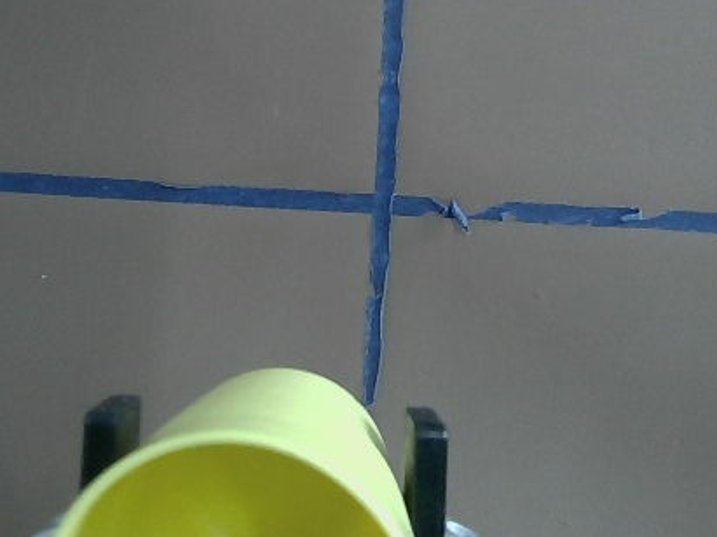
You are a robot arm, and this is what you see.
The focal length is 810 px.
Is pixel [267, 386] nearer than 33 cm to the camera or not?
yes
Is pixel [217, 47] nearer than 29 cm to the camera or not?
no
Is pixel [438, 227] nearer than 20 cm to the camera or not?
no
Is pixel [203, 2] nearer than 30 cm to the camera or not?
no
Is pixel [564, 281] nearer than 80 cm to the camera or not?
yes
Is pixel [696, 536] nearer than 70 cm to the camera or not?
yes
